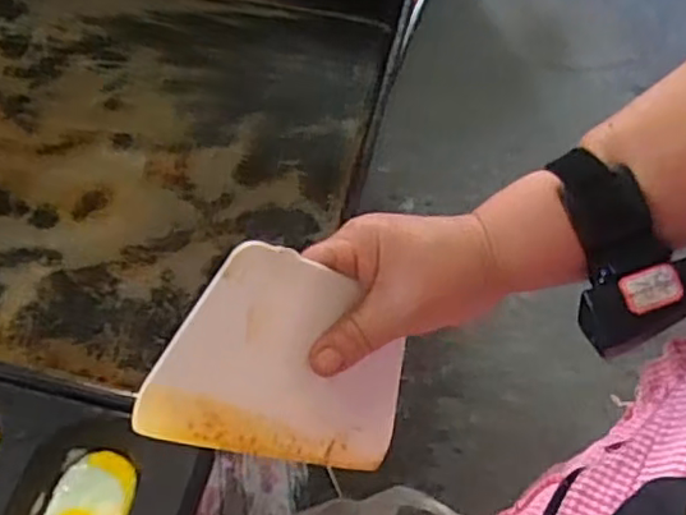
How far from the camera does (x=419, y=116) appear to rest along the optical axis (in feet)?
5.837

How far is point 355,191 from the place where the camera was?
2.103ft

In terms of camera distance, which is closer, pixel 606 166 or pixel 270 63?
pixel 606 166

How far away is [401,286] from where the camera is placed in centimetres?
37.5

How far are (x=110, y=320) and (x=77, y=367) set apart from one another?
0.040 meters

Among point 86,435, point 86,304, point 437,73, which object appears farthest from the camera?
point 437,73

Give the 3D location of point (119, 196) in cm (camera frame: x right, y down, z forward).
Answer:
(-17.8, -4.9, 62.7)

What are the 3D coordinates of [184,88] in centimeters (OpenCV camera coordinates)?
(-13.7, -14.7, 67.8)

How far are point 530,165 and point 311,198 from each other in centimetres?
119.0

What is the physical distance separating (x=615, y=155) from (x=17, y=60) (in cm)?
53.1

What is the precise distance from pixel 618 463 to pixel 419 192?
4.354 feet

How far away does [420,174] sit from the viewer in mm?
1701

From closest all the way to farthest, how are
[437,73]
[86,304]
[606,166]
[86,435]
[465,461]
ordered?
[606,166]
[86,435]
[86,304]
[465,461]
[437,73]

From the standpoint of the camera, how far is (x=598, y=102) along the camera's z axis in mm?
1712

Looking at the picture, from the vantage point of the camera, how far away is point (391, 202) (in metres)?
1.641

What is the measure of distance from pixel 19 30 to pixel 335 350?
1.584 ft

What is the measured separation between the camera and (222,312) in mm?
352

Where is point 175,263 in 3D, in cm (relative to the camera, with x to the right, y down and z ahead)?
(-12.9, 0.5, 60.4)

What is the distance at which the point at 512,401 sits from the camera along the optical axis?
133.1 centimetres

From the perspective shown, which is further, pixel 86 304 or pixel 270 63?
pixel 270 63

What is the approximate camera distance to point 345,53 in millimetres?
688

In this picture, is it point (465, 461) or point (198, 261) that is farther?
point (465, 461)

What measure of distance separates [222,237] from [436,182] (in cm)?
112.2
